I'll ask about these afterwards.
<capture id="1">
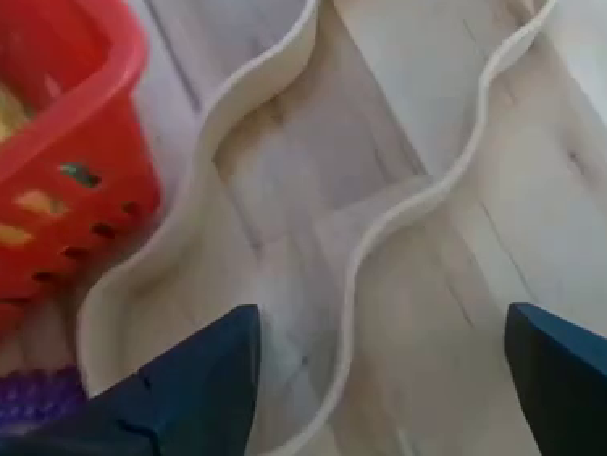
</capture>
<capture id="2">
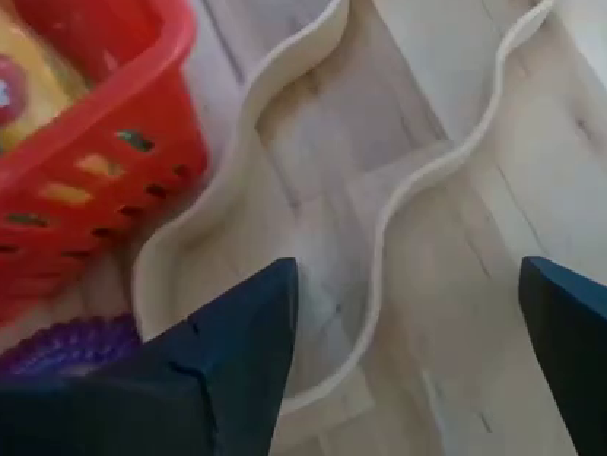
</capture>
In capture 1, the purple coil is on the left.
